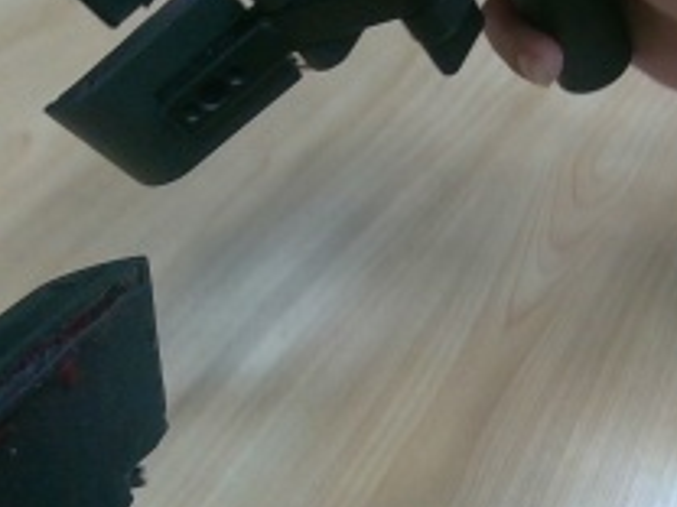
Comparing point (226, 14) and point (359, 440), the more distant object is point (359, 440).
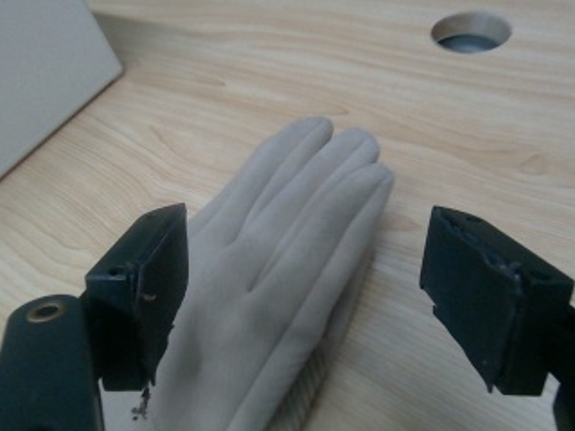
Comparing point (469, 103) and point (432, 392), the more distant object is point (469, 103).
